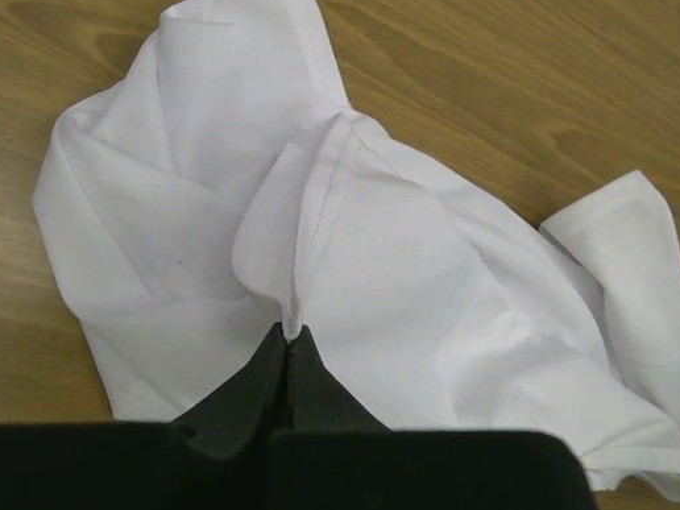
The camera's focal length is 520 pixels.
Prompt: Which is the closer of the two, the surface at (x=625, y=1) or the surface at (x=489, y=212)? Answer in JSON.
Response: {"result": "surface at (x=489, y=212)"}

Prompt: Estimate the camera's range to the surface at (x=17, y=303). I need it in cm. Answer in JSON.
Response: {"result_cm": 20.9}

Prompt: Report the depth value at the surface at (x=142, y=135). I need it in cm. Answer in JSON.
Response: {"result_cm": 22.3}

Prompt: What's the camera depth reading for the surface at (x=338, y=149)? I need it in cm. Answer in JSON.
Response: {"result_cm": 22.9}

Prompt: What's the distance to the surface at (x=510, y=322) from the camera position? I need it in cm. Answer in JSON.
Response: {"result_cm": 29.1}

